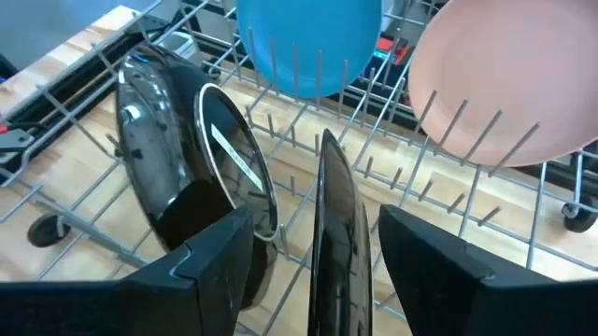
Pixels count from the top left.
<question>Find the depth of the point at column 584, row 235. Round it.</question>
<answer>Depth: 34 cm.</answer>
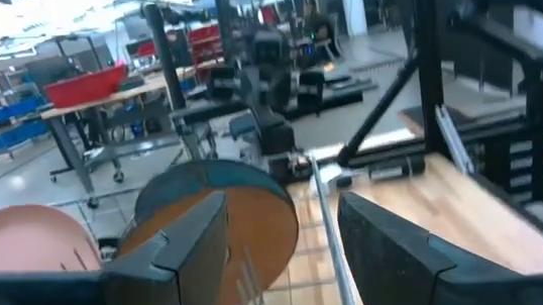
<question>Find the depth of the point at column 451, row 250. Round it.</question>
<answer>Depth: 7 cm.</answer>
